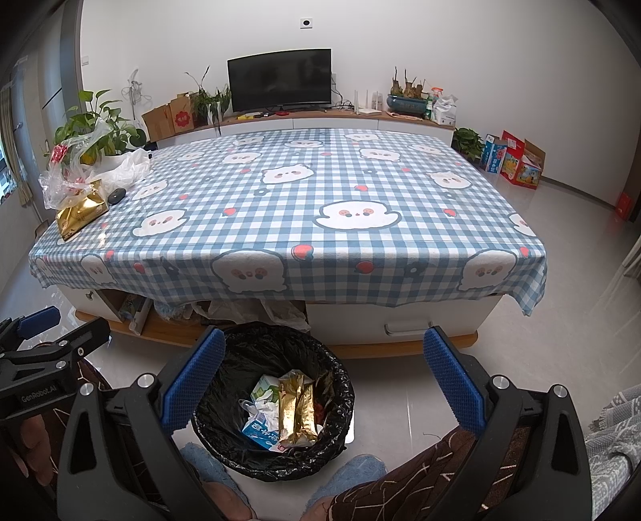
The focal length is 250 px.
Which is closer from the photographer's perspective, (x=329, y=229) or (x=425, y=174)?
(x=329, y=229)

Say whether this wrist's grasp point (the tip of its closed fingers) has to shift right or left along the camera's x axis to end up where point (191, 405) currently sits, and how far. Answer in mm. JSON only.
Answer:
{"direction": "left", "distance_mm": 52}

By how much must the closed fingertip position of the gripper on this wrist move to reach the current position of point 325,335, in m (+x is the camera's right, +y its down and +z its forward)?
(-0.003, 0.115, 0.358)

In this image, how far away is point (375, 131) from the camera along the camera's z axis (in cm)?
71.7

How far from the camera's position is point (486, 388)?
6.4 cm

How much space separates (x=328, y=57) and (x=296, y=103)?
16.21 inches

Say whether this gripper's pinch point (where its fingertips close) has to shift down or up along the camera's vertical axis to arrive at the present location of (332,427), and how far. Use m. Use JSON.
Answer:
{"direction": "down", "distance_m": 0.219}

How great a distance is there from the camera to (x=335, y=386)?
37.6cm

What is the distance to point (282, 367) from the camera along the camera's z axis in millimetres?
509

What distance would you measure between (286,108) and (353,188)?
1.535m

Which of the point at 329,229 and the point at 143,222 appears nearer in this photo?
the point at 329,229

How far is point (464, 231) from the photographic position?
332 mm

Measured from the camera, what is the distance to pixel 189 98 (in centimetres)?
125.8

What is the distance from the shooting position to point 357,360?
2.174 feet

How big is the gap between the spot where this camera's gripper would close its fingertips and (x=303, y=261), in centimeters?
17.8

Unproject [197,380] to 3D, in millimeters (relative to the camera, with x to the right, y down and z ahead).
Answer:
(-50, 46, 79)

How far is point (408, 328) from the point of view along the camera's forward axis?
46.9cm

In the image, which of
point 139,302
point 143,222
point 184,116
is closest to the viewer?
point 143,222

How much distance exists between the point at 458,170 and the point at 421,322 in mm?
366

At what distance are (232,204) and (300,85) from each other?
150.6 centimetres

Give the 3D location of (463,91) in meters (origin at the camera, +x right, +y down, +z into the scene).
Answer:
(1.085, -1.352, 1.396)

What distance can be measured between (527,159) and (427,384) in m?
2.032

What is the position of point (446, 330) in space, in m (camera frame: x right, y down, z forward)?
(0.269, 0.155, 0.496)

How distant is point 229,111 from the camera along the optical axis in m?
1.516

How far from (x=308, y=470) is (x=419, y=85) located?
202.0cm

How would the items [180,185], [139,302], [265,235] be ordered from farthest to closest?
[139,302] > [180,185] > [265,235]

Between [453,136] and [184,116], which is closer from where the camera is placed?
[184,116]
